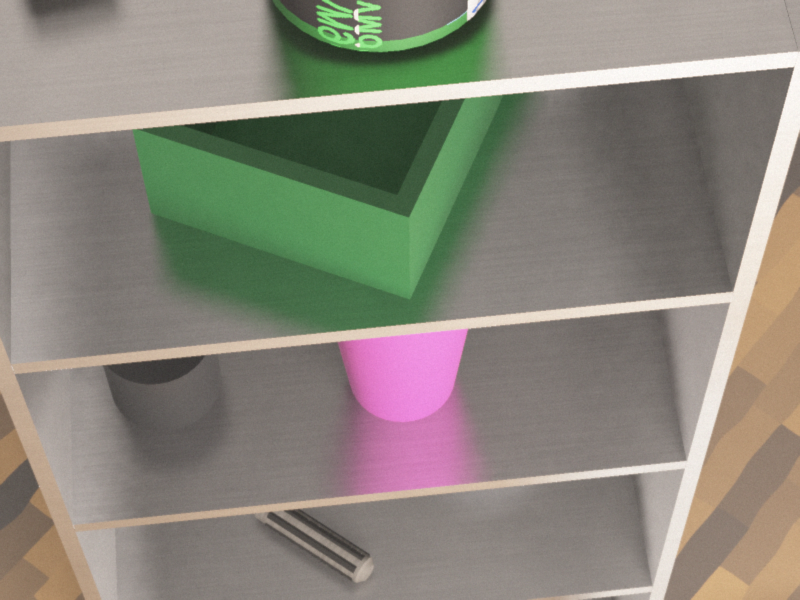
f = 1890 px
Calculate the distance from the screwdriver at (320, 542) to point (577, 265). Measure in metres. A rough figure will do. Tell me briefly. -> The straight-line distance between the screwdriver at (320, 542) and point (577, 265) is 0.30 m.
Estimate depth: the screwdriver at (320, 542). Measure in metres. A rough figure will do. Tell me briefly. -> The distance between the lens and the screwdriver at (320, 542) is 0.97 m.
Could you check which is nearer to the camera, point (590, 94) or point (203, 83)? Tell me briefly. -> Weighing point (590, 94) against point (203, 83) for camera distance, the nearer is point (203, 83).
